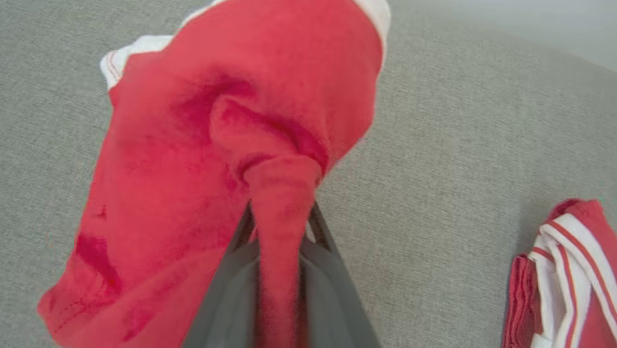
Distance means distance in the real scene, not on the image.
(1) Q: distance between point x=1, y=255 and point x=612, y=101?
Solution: Straight-line distance, point x=1, y=255 to point x=612, y=101: 19.7 in.
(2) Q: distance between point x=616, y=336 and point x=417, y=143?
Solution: Straight-line distance, point x=616, y=336 to point x=417, y=143: 6.7 in.
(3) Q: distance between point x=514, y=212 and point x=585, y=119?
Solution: Straight-line distance, point x=514, y=212 to point x=585, y=119: 5.0 in.
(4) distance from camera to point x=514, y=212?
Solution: From the lens, point x=514, y=212 is about 9.8 in away.
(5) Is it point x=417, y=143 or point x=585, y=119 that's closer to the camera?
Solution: Weighing point x=417, y=143 against point x=585, y=119 for camera distance, the nearer is point x=417, y=143.
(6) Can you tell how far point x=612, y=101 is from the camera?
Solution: Point x=612, y=101 is at a depth of 12.6 in.
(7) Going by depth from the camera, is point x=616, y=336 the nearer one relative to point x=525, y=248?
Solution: yes
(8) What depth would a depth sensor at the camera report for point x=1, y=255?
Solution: The distance between the lens and point x=1, y=255 is 7.5 in.
